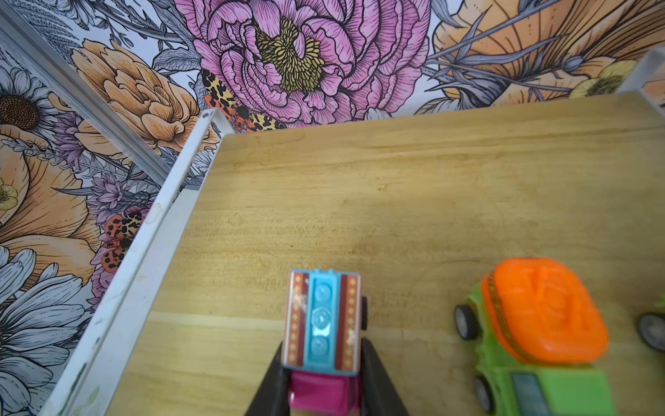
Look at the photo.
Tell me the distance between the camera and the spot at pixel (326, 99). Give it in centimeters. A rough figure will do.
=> 36 cm
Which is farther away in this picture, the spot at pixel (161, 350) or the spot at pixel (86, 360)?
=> the spot at pixel (161, 350)
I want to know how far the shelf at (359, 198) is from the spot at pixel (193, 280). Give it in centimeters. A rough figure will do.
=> 11 cm
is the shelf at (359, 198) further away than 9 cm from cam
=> yes
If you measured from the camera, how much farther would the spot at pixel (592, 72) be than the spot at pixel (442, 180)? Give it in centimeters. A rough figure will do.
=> 11 cm
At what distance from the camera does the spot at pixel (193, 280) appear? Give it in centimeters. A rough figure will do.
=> 14 cm
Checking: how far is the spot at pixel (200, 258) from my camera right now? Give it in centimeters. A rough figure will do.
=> 14 cm
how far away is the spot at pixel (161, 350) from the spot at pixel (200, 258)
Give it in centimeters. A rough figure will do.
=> 5 cm
